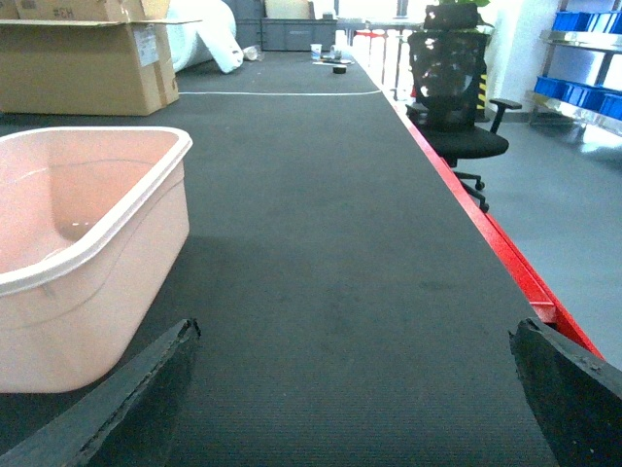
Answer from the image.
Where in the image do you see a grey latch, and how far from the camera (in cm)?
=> Not in this picture
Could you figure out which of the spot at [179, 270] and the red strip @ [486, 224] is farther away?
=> The red strip @ [486, 224]
